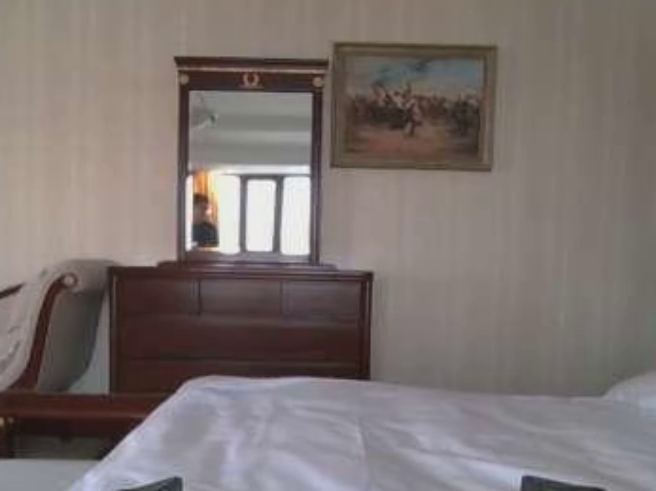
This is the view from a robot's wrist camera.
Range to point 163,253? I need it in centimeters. 371.2 centimeters
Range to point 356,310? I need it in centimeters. 326.8 centimeters
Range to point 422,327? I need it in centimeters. 374.5 centimeters
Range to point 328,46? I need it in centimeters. 376.6 centimeters
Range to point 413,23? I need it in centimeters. 378.2 centimeters
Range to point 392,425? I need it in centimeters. 131.2 centimeters
